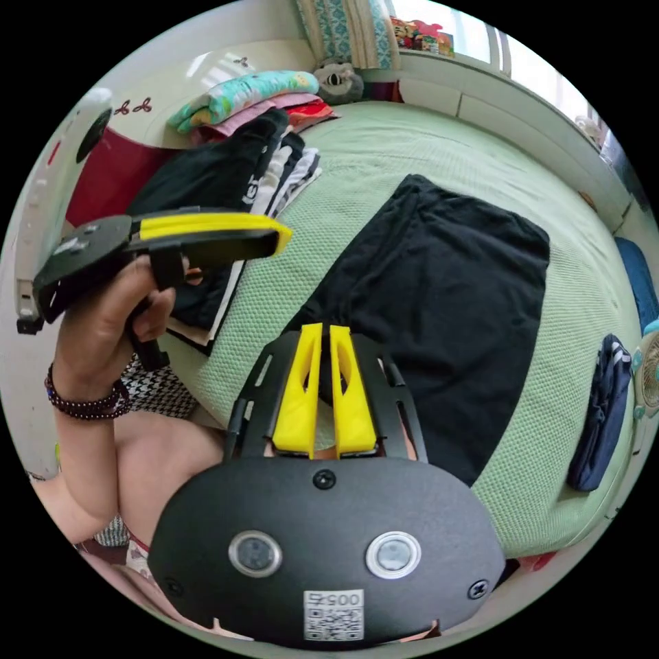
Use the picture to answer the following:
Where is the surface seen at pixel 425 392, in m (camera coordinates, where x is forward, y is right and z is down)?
(0.181, 0.096, 0.059)

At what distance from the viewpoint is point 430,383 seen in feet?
0.598

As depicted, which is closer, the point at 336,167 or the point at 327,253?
the point at 327,253

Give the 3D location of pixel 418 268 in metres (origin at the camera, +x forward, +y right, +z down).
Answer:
(0.217, 0.107, -0.083)

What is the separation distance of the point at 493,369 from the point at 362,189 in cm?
34.5

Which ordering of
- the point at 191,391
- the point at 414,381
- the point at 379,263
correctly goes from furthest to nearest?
the point at 191,391 > the point at 379,263 > the point at 414,381

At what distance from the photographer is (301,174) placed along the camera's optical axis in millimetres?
268

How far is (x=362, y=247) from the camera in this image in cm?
23.6

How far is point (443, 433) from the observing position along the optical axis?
0.541 ft

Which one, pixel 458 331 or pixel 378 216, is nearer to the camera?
pixel 458 331

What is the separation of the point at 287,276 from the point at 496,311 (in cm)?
28.0

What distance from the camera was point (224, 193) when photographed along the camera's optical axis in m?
0.187

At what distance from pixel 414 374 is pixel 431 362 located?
0.022 metres

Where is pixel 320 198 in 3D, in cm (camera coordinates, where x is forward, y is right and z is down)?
(28.8, -2.0, -24.1)

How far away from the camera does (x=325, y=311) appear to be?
22.2 cm

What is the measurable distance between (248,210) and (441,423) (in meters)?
0.346

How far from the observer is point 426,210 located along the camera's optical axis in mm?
231

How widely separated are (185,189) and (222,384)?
0.296 metres

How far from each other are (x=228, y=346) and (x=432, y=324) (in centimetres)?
26.7

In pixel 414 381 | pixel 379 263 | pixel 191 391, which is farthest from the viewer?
pixel 191 391

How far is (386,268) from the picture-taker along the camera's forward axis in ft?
0.727

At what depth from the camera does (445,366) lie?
0.181m

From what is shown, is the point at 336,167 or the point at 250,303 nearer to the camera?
the point at 250,303
